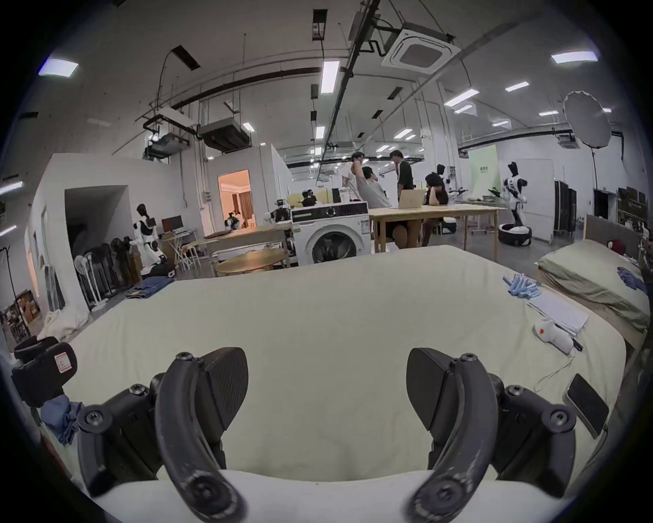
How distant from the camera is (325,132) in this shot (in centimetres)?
675.4

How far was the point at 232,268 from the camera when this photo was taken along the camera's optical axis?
5.291 ft

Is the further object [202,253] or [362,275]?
[202,253]

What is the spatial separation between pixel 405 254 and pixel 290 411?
893 mm

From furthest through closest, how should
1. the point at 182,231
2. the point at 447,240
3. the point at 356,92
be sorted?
the point at 356,92 > the point at 182,231 > the point at 447,240

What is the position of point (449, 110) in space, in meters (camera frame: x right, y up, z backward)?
(4.360, 5.357, -4.513)

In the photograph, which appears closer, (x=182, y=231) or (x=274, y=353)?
(x=274, y=353)

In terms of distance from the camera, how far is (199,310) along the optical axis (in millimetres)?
603

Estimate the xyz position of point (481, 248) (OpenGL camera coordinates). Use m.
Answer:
(2.625, 0.217, -2.591)

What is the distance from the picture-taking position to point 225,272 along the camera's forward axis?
154.7 cm

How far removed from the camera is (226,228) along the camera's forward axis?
319.4 cm

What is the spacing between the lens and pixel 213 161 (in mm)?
5216

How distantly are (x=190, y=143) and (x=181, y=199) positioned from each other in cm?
182.6

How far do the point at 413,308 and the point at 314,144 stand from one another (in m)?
9.203

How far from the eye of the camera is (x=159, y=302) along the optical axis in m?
0.670

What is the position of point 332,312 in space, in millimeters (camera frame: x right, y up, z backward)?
(17, -142, -533)

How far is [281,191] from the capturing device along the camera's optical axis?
6600 mm

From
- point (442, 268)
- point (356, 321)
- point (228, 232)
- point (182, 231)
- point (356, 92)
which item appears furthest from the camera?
point (356, 92)

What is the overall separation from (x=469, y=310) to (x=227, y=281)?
1.002 meters

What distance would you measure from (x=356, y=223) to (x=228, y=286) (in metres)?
0.998

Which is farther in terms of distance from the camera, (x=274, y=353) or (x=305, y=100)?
(x=305, y=100)

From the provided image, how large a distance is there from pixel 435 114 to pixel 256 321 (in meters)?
7.677

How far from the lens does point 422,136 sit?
539.8cm
